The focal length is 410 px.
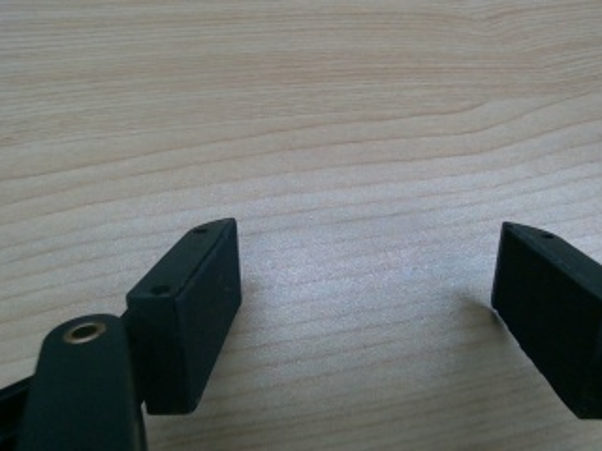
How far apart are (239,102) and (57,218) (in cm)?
6.7

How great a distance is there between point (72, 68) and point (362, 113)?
0.350ft

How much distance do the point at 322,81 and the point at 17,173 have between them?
0.337ft

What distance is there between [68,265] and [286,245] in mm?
59

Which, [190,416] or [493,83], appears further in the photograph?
[493,83]

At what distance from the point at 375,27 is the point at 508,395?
0.141 m

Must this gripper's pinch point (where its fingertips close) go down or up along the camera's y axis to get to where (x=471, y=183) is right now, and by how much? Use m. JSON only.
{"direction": "up", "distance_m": 0.021}

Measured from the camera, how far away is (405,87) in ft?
0.480

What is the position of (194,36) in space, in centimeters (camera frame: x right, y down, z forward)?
(-4.1, -7.4, 16.2)

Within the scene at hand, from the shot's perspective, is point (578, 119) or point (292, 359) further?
point (578, 119)

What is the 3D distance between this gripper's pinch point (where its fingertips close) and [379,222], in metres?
0.012

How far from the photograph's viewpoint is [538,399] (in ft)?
0.307

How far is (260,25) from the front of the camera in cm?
16.5

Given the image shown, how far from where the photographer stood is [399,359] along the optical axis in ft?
0.327

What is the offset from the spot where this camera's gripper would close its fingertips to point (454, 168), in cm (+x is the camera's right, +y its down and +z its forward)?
(3.2, -2.6, 1.5)

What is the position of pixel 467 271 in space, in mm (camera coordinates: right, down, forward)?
(46, 13, 111)

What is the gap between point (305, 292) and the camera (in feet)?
0.358

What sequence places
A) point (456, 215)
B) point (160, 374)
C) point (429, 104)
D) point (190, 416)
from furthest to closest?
point (429, 104) → point (456, 215) → point (190, 416) → point (160, 374)

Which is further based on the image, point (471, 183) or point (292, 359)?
point (471, 183)

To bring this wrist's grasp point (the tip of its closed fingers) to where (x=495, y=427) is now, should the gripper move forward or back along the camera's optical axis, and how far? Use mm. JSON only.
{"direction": "back", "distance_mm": 21}

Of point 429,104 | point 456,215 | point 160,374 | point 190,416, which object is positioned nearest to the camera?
point 160,374

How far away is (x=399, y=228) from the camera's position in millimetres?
118

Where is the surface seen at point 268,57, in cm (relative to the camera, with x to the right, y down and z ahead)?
(-1.2, -6.4, 15.5)

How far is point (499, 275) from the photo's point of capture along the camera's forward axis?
89 millimetres

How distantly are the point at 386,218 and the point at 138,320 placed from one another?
75mm

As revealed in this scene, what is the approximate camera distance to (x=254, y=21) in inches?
6.54

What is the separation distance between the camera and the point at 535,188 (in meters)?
0.123
